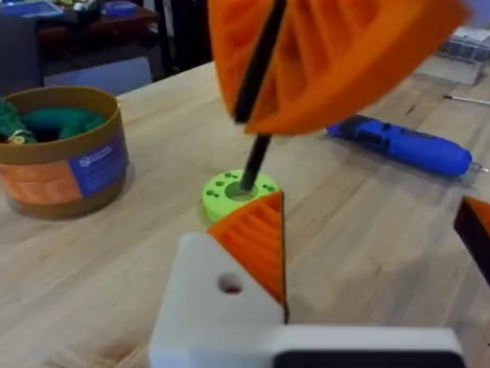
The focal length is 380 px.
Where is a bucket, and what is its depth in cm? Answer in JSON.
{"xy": [62, 176], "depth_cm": 37.1}
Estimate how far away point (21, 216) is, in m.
0.411
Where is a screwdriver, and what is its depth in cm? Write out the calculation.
Location: (428, 152)
Edges: (404, 161), (413, 131)
Size in pixels = √((413 − 404)² + (161 − 131)²) = 31 px
Physical size ≈ 4.1 cm
Distance = focal length × physical size ÷ size in pixels = 380 × 4.1 ÷ 31 = 50.3 cm
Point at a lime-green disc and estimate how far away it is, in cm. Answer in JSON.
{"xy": [225, 198], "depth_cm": 41.9}
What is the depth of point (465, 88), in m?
0.752
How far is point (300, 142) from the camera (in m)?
0.560
